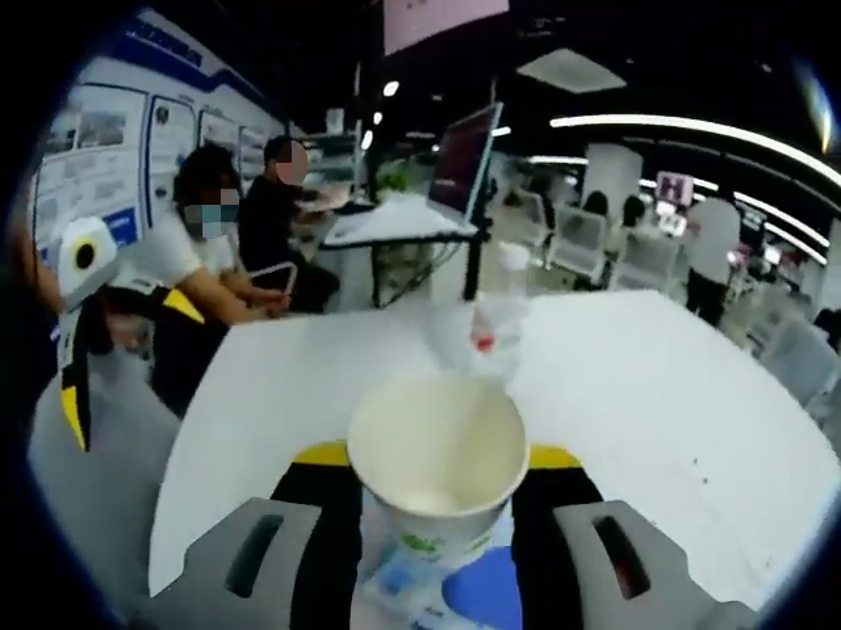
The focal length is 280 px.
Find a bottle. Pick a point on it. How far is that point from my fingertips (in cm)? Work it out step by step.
Where the fingertips would meet: at (456, 433), depth ≈ 12.8 cm
Bottle: at (501, 309), depth ≈ 27.2 cm
Ahead = object depth − fingertip depth = 27.2 − 12.8 = 14.4 cm
Right of the fingertips ≈ 5.6 cm
Down from the fingertips ≈ -6.6 cm
Distance = √(ahead² + right² + down²) = √(14.4² + 5.6² + (-6.6)²) = 16.8 cm
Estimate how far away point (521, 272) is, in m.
0.265
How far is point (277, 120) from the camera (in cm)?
293.6
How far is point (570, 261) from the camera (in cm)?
203.1
